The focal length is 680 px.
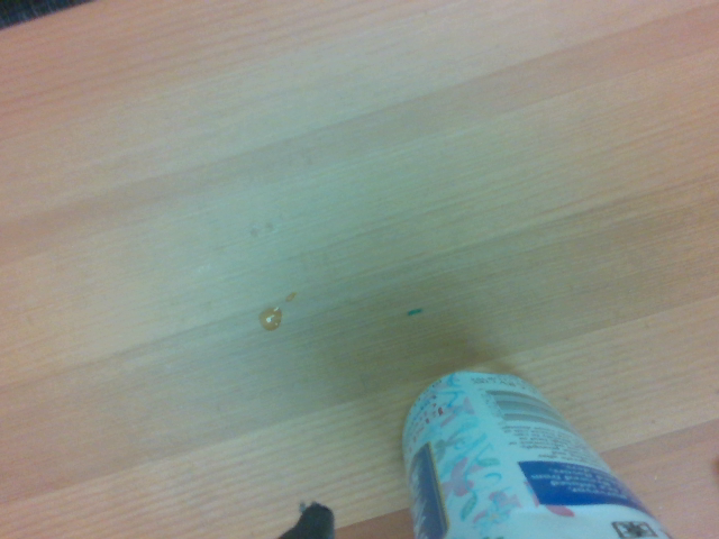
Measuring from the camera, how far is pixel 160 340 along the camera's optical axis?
0.228 metres

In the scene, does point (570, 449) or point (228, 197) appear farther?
point (228, 197)

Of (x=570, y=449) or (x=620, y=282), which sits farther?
(x=620, y=282)

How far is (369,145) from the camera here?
8.91 inches

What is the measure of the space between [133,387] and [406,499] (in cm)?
9.8

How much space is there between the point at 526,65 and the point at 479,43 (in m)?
0.017

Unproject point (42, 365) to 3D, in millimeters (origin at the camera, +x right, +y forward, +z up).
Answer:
(-106, 228, -34)

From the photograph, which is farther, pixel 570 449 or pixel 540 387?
pixel 540 387

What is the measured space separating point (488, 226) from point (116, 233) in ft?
0.405

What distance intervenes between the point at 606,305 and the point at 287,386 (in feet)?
0.359

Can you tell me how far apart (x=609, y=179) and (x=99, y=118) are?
6.66 inches

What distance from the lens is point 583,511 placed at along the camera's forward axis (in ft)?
0.447

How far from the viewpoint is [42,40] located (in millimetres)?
225

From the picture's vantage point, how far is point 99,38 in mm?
225

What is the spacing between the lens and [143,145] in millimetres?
226

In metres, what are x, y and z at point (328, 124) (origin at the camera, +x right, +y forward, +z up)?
(-0.011, 0.226, 0.046)

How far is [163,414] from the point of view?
22.8cm

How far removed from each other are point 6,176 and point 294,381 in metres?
0.116

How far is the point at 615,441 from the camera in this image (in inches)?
8.96

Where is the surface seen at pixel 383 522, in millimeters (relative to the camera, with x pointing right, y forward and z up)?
(8, 228, -87)

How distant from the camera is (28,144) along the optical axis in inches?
8.89
